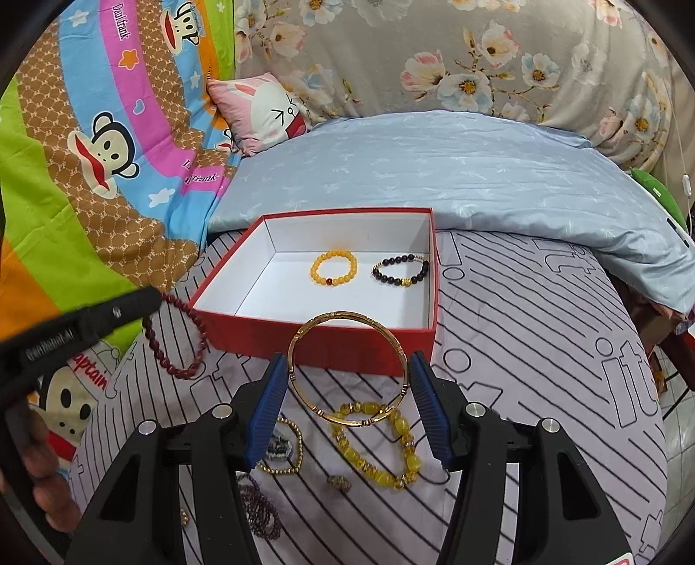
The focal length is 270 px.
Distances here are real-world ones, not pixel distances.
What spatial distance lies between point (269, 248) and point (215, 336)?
0.169 metres

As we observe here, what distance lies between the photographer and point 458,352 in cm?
22.5

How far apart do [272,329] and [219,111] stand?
0.967m

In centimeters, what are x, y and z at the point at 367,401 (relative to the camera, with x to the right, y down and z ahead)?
(1.5, 8.9, 20.7)

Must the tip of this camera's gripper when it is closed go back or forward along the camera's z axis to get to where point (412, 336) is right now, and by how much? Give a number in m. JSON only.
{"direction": "forward", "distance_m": 0.046}

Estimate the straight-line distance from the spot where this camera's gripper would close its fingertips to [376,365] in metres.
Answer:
0.088

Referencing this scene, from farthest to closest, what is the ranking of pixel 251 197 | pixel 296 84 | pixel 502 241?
1. pixel 296 84
2. pixel 251 197
3. pixel 502 241

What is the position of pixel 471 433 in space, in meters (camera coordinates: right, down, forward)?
(0.037, 0.043, 0.068)

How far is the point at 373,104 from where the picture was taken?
2.913 ft

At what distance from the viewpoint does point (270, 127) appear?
0.788m

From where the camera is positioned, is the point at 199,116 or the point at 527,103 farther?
the point at 527,103

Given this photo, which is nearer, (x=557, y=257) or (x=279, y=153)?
(x=557, y=257)

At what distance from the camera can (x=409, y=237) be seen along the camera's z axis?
1.061 ft

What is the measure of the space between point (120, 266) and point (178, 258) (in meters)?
0.118

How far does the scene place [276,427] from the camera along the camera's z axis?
7.83 inches

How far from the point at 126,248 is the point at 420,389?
0.499 metres

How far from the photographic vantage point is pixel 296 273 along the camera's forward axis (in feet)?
1.125

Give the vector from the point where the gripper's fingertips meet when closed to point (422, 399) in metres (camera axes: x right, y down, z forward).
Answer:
(0.028, 0.005, -0.033)

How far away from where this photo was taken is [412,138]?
0.659 metres

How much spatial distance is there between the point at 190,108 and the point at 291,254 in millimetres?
647

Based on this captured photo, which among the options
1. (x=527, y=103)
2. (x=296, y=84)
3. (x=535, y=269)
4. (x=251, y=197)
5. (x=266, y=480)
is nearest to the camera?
(x=266, y=480)

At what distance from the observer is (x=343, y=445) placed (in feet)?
0.591

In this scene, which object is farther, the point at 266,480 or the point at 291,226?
the point at 291,226

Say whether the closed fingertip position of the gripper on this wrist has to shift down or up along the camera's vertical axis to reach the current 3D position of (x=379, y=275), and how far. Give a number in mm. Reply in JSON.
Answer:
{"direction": "up", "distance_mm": 56}

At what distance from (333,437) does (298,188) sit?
0.423 m

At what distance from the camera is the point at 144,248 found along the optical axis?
383mm

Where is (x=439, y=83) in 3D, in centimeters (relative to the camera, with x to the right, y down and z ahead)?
(34.4, -79.2, 75.2)
